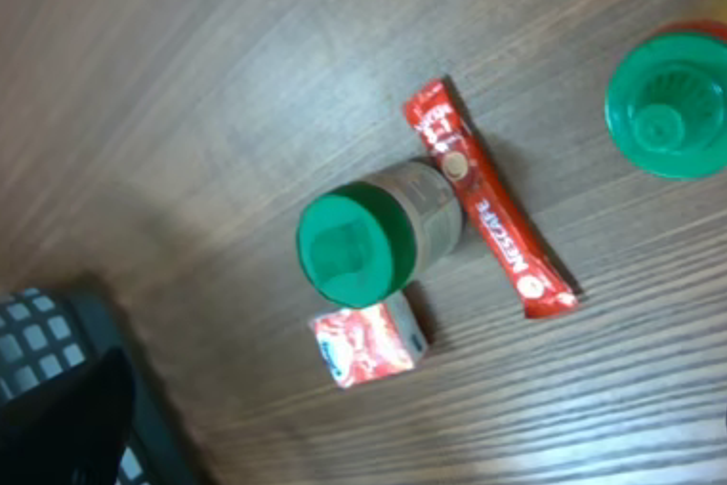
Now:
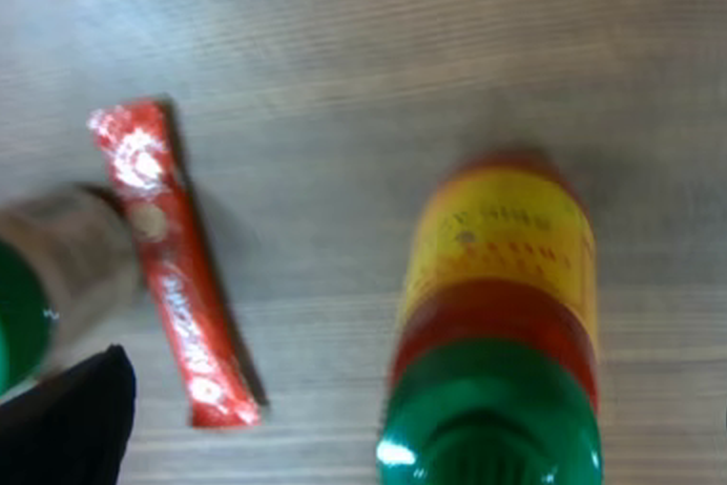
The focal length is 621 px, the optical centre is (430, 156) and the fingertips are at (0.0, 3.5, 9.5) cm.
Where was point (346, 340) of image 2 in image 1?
[628, 217]
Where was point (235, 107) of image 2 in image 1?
[491, 64]
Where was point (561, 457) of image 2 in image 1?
[726, 79]
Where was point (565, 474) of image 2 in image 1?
out of view
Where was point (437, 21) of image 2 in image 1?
out of view
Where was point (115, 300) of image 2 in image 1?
[447, 240]
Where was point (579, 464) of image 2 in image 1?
out of view
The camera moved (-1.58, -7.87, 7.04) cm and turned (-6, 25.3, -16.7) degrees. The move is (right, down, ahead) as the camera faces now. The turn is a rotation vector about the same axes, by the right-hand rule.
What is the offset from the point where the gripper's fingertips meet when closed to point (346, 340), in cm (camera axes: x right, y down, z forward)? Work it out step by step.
Match in image 1: (628, 217)
Lens distortion: small
Without the rotation = (628, 217) rotated by (6, -25.3, 16.7) degrees = (335, 163)
Parallax in y = 163 - 340 = -177 px
Pixels from centre = 163 - 156 = 7 px
Depth = (focal length * move down - pixels from centre * move ahead) / parallax = (621 * (-7.87) - 7 * 7.04) / (-177) = (-4887.27 - 49.28) / (-177) = -4936.55 / (-177) = 27.9 cm
Right of the camera = (x - centre x) * depth / focal length = (346 - 430) * 27.9 / 621 = -3.8 cm
Down from the camera = (y - centre y) * depth / focal length = (340 - 156) * 27.9 / 621 = 8.3 cm
Offset = (right, down, depth) - fingertips = (-3.8, 8.3, 27.9) - (0.0, 3.5, 9.5) = (-3.8, 4.8, 18.4) cm
Between the fingers? no
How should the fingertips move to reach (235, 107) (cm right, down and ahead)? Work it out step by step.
Match in image 1: (491, 64)
Lens distortion: small
Without the rotation = (491, 64) rotated by (6, -25.3, 16.7) degrees = (247, -29)
Parallax in y = -29 - 107 = -136 px
Pixels from centre = -29 - 156 = -185 px
Depth = (focal length * move down - pixels from centre * move ahead) / parallax = (621 * (-7.87) - (-185) * 7.04) / (-136) = (-4887.27 - (-1302.4)) / (-136) = -3584.87 / (-136) = 26.4 cm
Right of the camera = (x - centre x) * depth / focal length = (235 - 430) * 26.4 / 621 = -8.3 cm
Down from the camera = (y - centre y) * depth / focal length = (107 - 156) * 26.4 / 621 = -2.1 cm
Offset = (right, down, depth) - fingertips = (-8.3, -2.1, 26.4) - (0.0, 3.5, 9.5) = (-8.3, -5.6, 16.9) cm
Between the fingers? no
